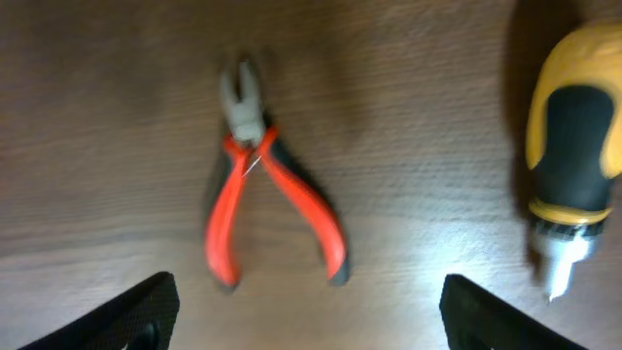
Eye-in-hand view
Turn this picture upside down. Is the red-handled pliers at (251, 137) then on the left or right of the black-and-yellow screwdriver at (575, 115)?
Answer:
right
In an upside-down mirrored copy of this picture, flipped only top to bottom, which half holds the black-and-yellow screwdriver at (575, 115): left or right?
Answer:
right
